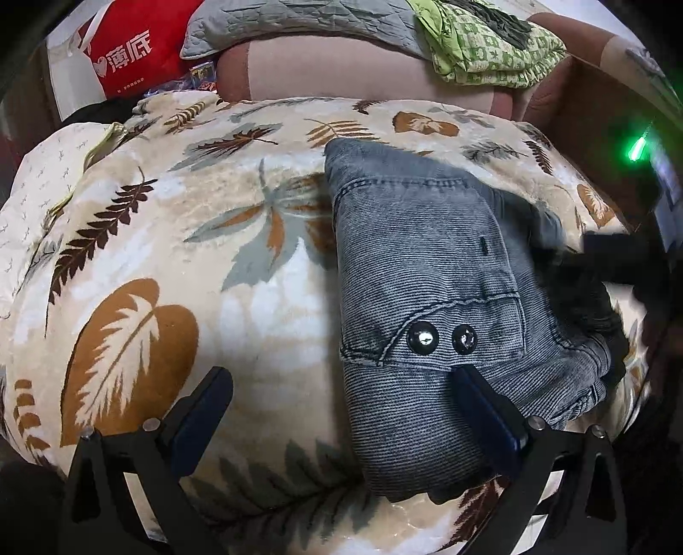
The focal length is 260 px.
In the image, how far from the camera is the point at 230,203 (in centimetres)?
20.1

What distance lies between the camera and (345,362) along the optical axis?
0.110 metres

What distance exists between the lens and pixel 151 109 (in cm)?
36.8

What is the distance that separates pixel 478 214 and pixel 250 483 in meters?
0.192

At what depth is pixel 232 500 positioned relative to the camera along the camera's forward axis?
0.087 m

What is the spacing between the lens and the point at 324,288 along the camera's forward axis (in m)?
0.157

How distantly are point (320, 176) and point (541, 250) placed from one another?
19.8 cm

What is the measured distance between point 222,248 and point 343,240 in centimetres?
9.3

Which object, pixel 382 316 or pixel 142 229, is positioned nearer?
pixel 382 316

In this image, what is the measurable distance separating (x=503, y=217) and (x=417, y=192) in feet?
0.228

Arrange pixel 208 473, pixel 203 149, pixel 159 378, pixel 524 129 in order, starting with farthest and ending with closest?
1. pixel 524 129
2. pixel 203 149
3. pixel 159 378
4. pixel 208 473

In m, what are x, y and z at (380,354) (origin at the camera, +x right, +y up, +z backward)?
(0.015, -0.024, -0.101)

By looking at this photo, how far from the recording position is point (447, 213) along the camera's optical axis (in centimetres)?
13.7

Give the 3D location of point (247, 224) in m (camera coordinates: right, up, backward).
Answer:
(-0.071, 0.052, -0.187)

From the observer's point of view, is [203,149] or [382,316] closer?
[382,316]

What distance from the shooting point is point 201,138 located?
11.58 inches

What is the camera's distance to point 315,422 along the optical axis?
0.114 metres
